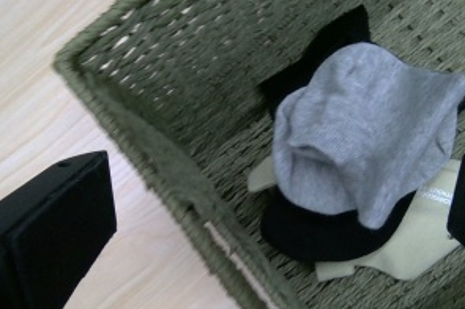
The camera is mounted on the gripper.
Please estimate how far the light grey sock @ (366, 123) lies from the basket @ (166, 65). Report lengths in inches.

About 4.6 inches.

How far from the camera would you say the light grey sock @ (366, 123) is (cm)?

About 17.5 centimeters.

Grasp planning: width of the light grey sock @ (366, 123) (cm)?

About 9.6 centimeters.

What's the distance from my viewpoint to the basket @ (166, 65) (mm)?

About 196 millimeters.

